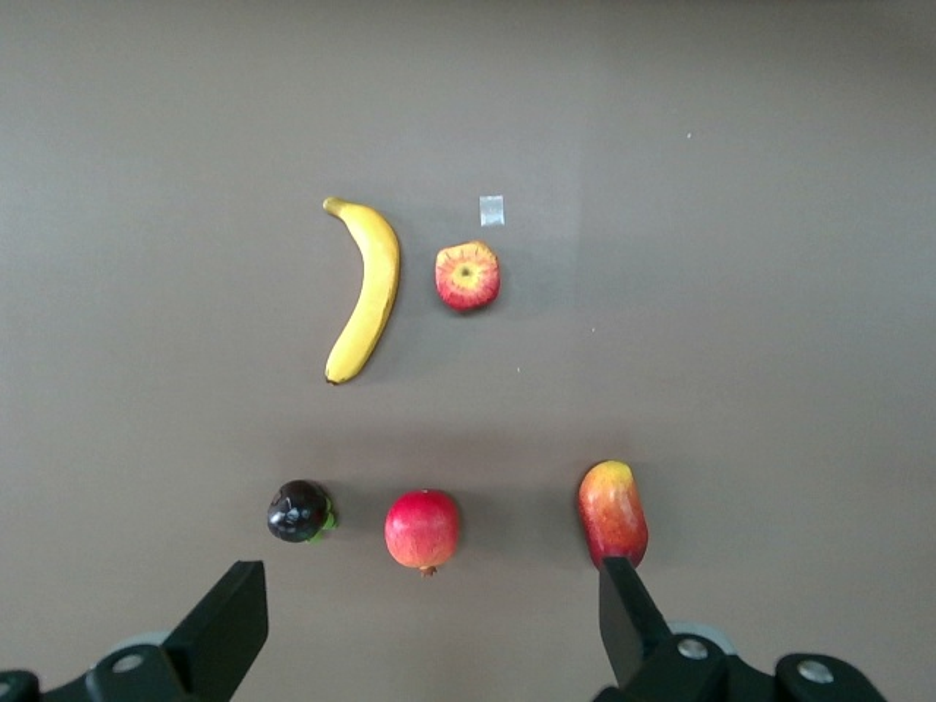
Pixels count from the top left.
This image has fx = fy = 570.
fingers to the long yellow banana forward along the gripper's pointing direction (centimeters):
41
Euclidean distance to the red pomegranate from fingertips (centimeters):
40
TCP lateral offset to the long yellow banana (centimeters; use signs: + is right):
-9
